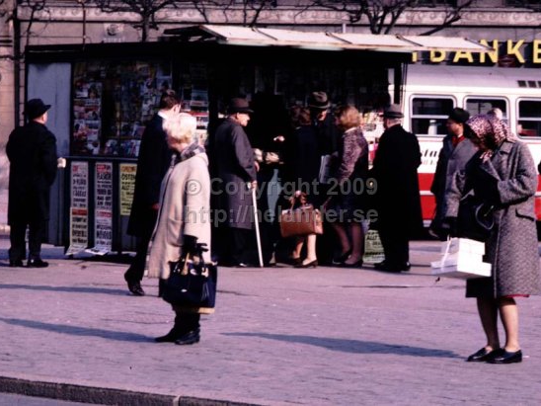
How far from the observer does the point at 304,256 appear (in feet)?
55.1

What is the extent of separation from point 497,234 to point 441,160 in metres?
7.31

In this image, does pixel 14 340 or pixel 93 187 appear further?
pixel 93 187

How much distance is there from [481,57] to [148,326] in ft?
91.1

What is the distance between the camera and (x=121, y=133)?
658 inches

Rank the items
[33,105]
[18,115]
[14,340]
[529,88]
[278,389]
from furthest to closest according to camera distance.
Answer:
[18,115], [529,88], [33,105], [14,340], [278,389]

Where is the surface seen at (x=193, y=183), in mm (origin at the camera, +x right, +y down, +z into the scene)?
(-540, -138, 9995)

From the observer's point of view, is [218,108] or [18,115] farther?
[18,115]

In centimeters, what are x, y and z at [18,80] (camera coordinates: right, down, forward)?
(-638, -310, 3632)

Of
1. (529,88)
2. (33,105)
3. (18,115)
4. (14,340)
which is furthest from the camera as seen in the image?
(18,115)

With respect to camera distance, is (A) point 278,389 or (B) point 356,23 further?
(B) point 356,23

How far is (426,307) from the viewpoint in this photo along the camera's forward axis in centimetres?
1309

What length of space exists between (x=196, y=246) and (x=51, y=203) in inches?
301

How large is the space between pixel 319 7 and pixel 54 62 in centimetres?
2037

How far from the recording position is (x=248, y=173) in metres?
15.8

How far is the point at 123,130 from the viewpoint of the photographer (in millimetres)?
16697

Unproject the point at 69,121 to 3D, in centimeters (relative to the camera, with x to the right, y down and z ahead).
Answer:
(-240, -98, 1717)

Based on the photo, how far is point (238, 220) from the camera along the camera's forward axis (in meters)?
15.9

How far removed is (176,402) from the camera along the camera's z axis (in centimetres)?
799

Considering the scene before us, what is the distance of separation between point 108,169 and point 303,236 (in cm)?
237

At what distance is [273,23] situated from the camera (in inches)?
1462

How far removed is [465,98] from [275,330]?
14417 mm

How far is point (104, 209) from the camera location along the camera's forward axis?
16.6 metres
